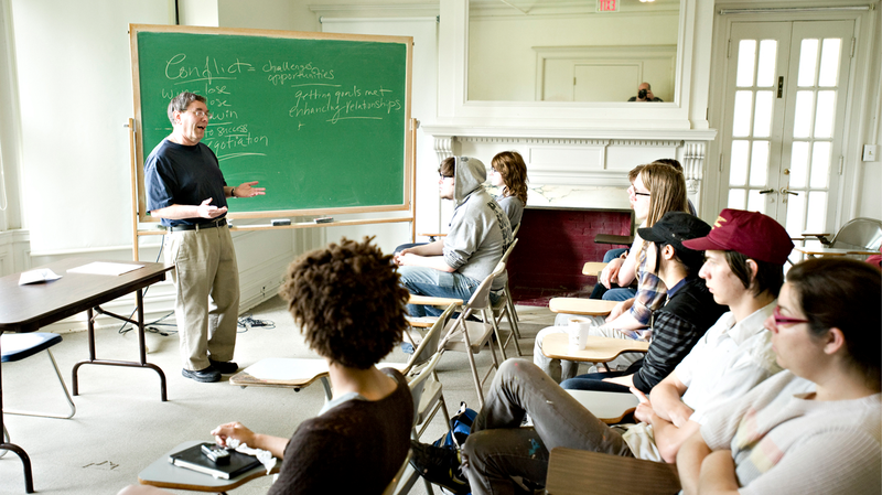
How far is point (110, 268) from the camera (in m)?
2.908
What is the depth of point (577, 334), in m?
2.107
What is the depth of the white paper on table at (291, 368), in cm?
193.7
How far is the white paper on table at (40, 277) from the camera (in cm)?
268.0
